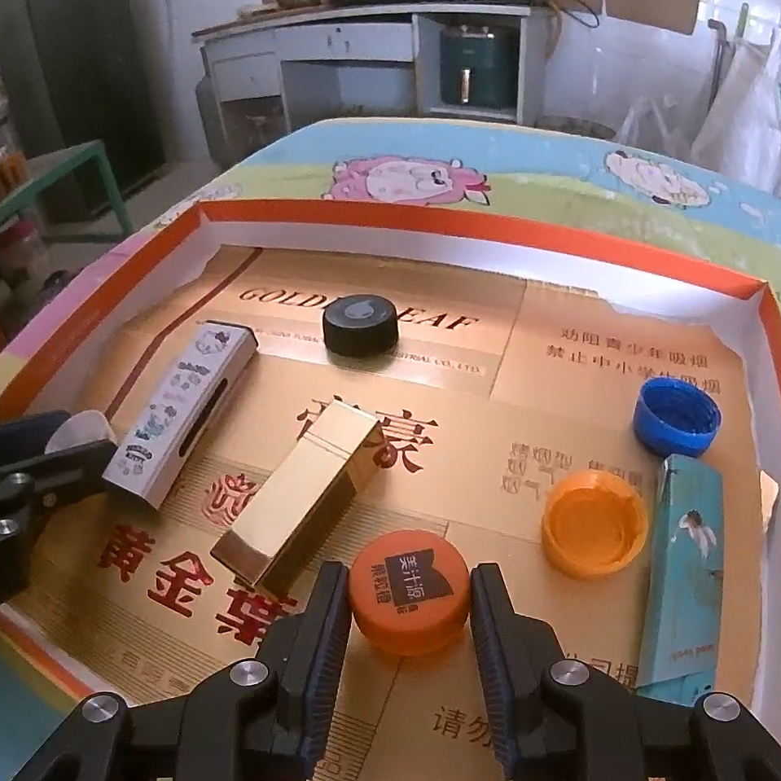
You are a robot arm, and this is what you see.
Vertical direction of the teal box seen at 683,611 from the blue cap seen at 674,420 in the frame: down
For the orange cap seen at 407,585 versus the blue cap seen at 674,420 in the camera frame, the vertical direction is down.
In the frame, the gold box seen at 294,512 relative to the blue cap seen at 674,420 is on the left.
